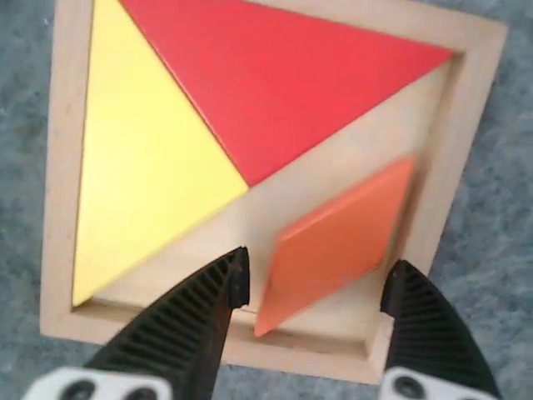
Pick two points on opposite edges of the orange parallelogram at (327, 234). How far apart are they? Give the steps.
True size: about 2.7 cm
Edge pixels: (313, 210), (354, 279)
Apparent size = sqrt((354 - 313)^2 + (279 - 210)^2) = 80 px
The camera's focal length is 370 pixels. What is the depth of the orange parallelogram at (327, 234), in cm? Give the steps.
Distance from the camera = focal length * true size / apparent size = 370 * 2.7 / 80 = 12.5 cm
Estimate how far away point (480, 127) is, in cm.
11.7
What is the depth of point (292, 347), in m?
0.134
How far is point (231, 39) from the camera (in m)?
0.108
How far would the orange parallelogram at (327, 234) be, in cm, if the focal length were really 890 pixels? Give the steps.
Distance from the camera = focal length * true size / apparent size = 890 * 2.7 / 80 = 30.0 cm
